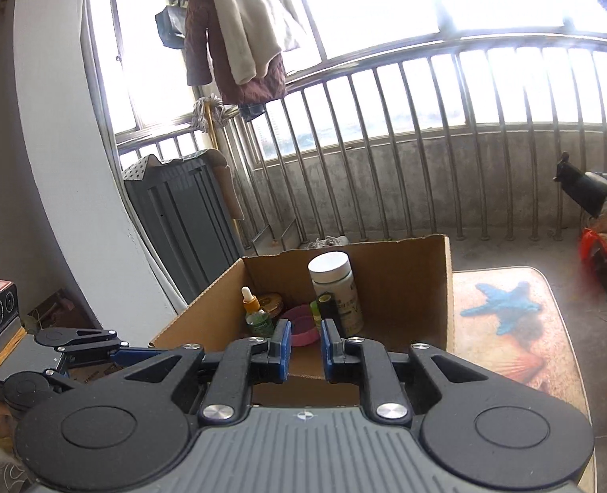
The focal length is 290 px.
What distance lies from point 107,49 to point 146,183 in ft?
4.148

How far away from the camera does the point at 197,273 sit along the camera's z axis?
1243mm

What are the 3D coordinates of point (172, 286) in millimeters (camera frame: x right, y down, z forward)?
(-532, 158, 1122)

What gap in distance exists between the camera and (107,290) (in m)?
0.840

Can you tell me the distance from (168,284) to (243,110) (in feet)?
2.821

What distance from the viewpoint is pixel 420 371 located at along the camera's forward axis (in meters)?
0.071

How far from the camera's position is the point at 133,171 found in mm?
989

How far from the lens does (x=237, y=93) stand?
3.654 ft

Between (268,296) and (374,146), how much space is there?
135.5cm

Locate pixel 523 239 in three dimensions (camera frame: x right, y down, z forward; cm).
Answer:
(114.0, -4.5, 124.3)

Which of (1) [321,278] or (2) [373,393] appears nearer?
(2) [373,393]

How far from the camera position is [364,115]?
4.933 ft

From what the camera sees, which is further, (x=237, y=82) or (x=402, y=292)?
(x=237, y=82)

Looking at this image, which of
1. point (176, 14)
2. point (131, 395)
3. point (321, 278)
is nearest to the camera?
point (131, 395)

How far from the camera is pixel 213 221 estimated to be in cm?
130.7

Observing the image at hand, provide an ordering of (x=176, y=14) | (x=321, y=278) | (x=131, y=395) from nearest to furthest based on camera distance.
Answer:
(x=131, y=395), (x=321, y=278), (x=176, y=14)

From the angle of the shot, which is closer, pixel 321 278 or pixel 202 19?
pixel 321 278

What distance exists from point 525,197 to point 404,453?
5.489ft

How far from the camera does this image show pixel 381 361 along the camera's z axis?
7.6cm

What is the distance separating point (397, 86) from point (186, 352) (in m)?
1.597

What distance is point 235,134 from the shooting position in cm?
195.1

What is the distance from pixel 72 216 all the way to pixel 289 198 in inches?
57.40

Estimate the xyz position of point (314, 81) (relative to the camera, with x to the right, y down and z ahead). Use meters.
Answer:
(0.057, -0.918, 1.481)
